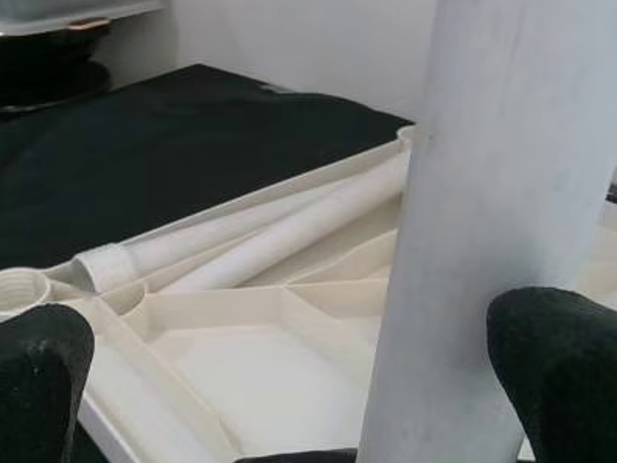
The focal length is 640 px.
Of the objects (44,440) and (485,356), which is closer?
(44,440)

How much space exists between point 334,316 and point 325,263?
85mm

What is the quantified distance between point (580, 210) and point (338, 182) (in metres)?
0.464

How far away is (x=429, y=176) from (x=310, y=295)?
35.2 cm

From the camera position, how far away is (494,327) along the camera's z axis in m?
0.095

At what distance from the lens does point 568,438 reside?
8.1 cm

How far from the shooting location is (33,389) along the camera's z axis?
0.076 meters

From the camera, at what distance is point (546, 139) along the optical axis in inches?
3.86

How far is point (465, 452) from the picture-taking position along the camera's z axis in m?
0.115

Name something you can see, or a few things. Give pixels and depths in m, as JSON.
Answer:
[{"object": "leg", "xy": [510, 224], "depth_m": 0.100}]

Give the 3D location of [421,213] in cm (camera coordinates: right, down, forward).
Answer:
(1.8, -0.3, 10.6)

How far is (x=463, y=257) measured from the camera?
0.102 m

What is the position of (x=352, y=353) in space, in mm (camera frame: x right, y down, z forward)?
(26, 78, 409)

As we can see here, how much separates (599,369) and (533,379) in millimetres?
11

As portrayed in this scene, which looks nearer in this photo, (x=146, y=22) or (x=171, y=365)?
(x=171, y=365)

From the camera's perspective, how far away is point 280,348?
418 millimetres

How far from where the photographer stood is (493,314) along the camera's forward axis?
96 mm

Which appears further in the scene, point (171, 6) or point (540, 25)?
point (171, 6)
